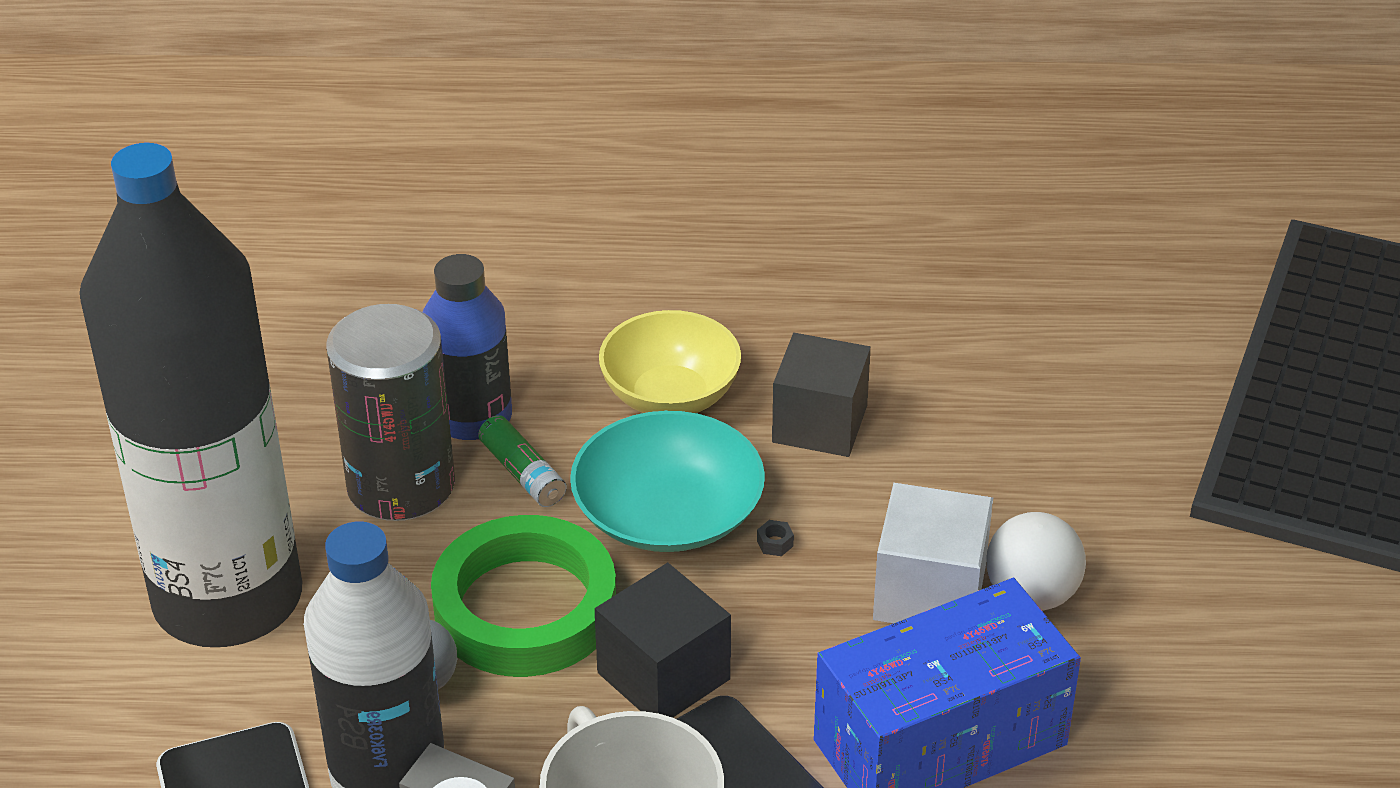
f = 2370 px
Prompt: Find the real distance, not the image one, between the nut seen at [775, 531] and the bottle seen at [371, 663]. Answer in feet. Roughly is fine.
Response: 1 ft.

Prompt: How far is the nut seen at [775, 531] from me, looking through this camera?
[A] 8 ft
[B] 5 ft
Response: B

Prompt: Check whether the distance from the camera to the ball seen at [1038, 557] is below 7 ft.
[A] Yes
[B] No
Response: A

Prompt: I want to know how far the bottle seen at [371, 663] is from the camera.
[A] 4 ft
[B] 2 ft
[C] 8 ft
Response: A

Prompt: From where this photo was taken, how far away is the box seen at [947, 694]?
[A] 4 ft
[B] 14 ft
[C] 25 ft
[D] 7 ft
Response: A

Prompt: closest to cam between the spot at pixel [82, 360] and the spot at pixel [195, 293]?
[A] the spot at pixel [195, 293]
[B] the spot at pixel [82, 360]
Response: A

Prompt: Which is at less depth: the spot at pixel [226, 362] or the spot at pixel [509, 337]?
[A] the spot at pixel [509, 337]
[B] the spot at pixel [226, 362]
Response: B

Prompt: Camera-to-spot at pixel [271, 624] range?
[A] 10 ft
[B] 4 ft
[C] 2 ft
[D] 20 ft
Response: B

